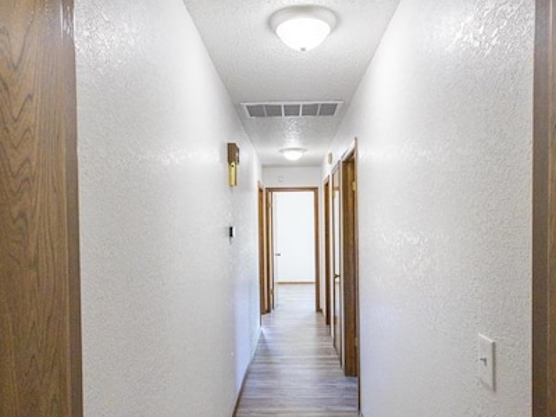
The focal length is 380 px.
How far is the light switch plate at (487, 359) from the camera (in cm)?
96.9
